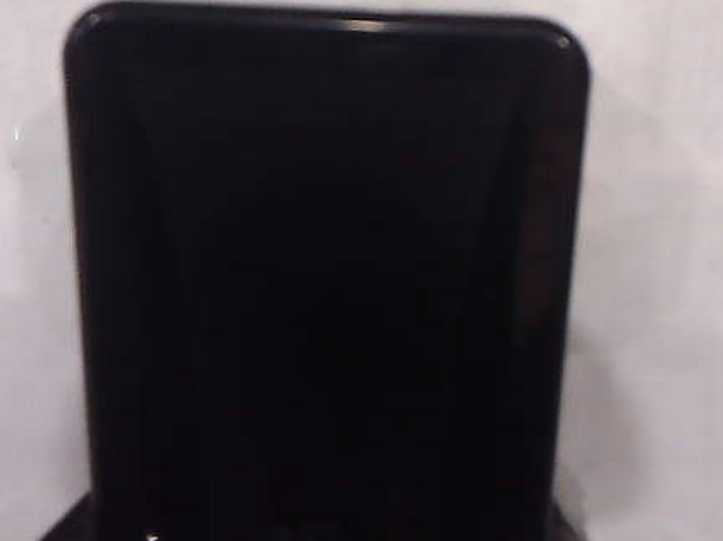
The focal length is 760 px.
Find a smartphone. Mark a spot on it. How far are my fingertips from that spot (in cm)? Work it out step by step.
Where the fingertips would meet: pixel (334, 514), depth: about 11.1 cm
Smartphone: pixel (327, 199), depth: about 8.0 cm
Ahead = object depth - fingertip depth = 8.0 - 11.1 = -3.1 cm
Right of the fingertips: about 0.2 cm
Down from the fingertips: about -4.5 cm
Distance = sqrt(ahead^2 + right^2 + down^2) = sqrt((-3.1)^2 + 0.2^2 + (-4.5)^2) = 5.5 cm
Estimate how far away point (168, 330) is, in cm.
8.3
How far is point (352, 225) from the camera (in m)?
0.081
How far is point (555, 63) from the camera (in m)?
0.079
